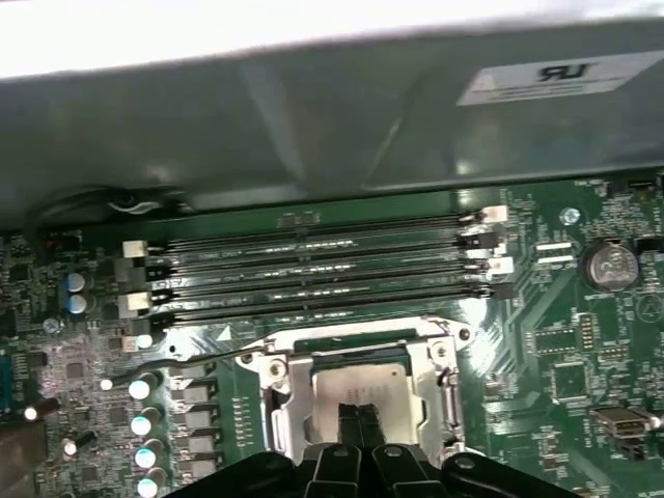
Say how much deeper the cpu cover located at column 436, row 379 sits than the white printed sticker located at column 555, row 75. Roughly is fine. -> About 10 centimeters.
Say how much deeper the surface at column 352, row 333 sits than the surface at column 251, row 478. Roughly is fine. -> About 8 centimeters.
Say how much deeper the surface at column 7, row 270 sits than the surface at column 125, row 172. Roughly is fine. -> About 5 centimeters.
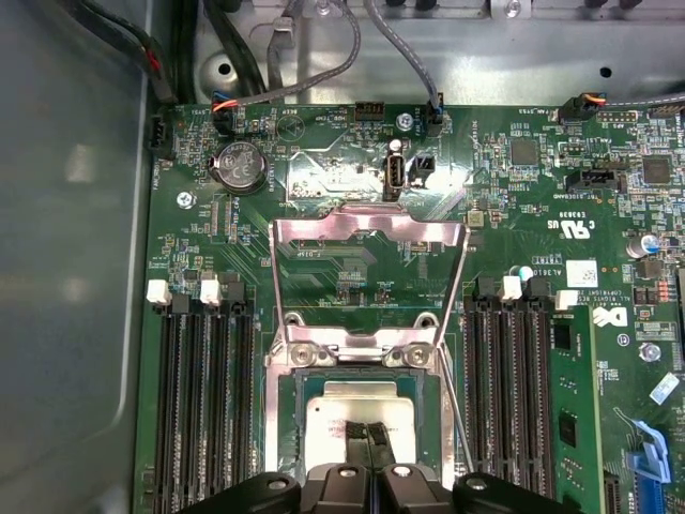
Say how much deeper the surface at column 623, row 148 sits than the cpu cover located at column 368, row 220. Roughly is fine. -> About 6 centimeters.
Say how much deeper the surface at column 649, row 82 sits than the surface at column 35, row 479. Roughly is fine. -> About 8 centimeters.
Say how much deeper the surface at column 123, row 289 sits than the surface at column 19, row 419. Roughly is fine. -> About 5 centimeters.
